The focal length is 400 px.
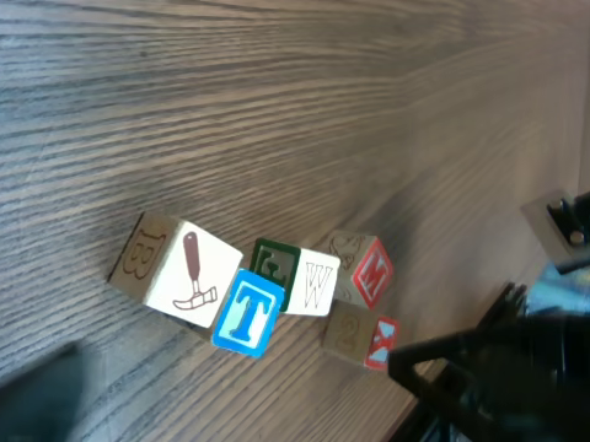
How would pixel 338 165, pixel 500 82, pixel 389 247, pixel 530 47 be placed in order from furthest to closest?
1. pixel 530 47
2. pixel 500 82
3. pixel 389 247
4. pixel 338 165

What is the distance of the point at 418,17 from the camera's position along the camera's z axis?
11.00 inches

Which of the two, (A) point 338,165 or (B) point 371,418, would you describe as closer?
(A) point 338,165

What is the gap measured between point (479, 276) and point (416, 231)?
0.528 feet

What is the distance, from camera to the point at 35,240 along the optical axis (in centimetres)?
12.4

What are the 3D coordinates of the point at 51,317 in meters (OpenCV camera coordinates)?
(-0.082, 0.032, 0.129)

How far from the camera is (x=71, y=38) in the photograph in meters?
0.125

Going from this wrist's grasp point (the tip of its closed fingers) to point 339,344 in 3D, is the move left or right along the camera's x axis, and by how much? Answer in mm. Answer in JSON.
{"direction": "right", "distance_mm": 31}

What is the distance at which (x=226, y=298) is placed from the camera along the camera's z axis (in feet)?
0.474

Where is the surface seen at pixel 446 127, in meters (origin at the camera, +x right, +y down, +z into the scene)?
(0.124, -0.077, 0.331)

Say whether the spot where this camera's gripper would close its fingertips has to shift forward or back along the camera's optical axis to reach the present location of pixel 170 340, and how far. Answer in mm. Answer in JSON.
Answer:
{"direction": "forward", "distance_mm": 69}

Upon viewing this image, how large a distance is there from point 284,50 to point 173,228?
0.111 meters

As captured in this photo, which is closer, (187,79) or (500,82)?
(187,79)

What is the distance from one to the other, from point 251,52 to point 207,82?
29mm

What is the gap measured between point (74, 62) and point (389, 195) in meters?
0.206

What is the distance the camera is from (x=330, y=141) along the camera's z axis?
0.224 metres

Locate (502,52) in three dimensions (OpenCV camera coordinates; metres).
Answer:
(0.207, -0.169, 0.404)

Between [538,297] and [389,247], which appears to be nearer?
[389,247]

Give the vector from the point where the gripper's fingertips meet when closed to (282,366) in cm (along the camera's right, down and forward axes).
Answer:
(-0.3, 4.5, 12.1)

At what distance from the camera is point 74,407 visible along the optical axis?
0.268 ft

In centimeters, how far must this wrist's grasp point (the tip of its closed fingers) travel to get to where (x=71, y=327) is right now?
8.3

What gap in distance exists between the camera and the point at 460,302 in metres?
0.393

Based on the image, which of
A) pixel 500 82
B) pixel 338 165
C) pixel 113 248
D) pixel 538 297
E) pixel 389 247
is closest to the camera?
pixel 113 248

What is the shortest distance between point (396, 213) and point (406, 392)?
0.154 m

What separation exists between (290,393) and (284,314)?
0.160ft

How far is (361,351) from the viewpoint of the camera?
22.6 cm

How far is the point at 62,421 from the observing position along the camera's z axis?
0.266ft
